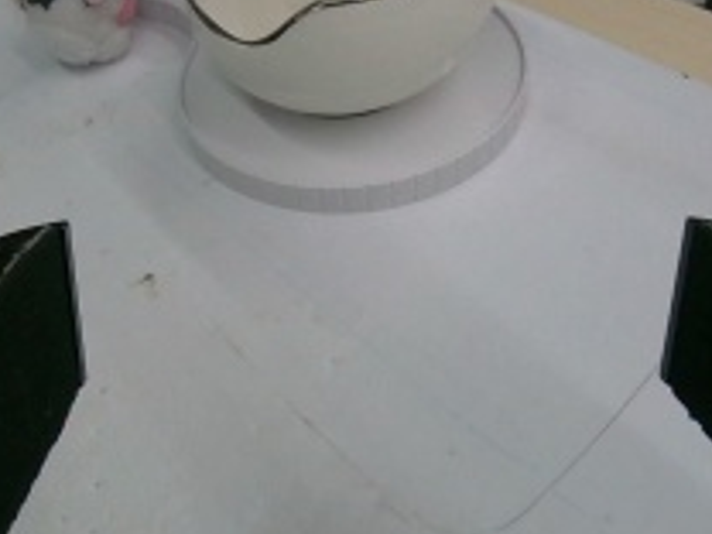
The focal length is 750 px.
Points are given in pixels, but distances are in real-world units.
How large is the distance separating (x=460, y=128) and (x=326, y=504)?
0.546 feet

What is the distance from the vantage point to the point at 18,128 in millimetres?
370

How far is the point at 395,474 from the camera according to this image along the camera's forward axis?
0.245 meters

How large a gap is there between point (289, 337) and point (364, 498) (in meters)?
0.067

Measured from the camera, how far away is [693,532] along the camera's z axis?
230 mm

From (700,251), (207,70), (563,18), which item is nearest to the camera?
(700,251)

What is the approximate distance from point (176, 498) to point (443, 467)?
88 mm

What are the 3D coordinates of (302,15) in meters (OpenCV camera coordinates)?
(-0.020, -0.091, 0.264)

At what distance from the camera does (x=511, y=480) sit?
0.793 feet

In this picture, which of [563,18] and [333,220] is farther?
[563,18]

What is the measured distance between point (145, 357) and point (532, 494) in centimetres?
14.4

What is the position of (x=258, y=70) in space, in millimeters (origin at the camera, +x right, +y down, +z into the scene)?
(-39, -78, 290)

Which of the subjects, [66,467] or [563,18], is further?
[563,18]

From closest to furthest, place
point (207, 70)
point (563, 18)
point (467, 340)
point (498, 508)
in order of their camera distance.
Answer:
point (498, 508), point (467, 340), point (207, 70), point (563, 18)

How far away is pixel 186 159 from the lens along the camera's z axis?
34.4cm

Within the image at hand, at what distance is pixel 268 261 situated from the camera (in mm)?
302

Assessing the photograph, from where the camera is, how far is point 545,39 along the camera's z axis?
38.0cm

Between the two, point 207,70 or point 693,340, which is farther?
point 207,70

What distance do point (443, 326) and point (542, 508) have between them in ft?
0.233

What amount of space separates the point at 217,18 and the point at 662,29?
0.788 ft

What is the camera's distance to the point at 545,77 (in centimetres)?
36.1

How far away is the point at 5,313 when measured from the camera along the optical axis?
0.253 ft

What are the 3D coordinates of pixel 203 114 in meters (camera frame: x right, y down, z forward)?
(-0.072, -0.072, 0.343)
